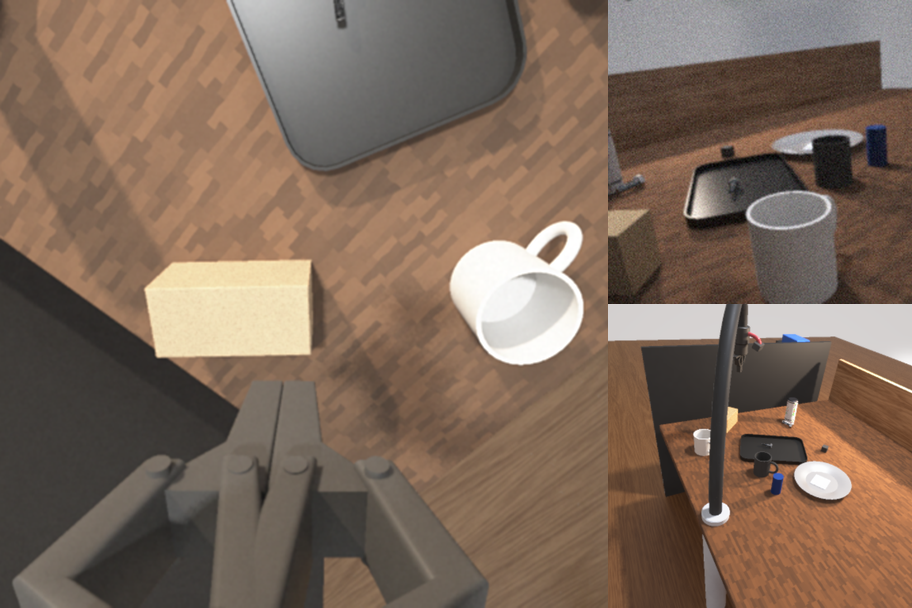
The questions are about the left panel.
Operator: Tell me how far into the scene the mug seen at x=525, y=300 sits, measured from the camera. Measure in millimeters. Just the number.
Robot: 433
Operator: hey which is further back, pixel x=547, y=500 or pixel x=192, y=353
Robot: pixel x=547, y=500
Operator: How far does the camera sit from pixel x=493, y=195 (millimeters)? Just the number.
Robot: 402
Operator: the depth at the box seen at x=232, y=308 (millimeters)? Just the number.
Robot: 374
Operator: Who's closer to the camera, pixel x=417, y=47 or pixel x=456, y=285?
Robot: pixel x=417, y=47
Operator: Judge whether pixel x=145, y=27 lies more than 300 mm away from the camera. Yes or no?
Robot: yes
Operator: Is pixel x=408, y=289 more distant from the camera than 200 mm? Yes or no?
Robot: yes
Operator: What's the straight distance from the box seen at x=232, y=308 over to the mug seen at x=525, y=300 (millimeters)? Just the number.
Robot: 276
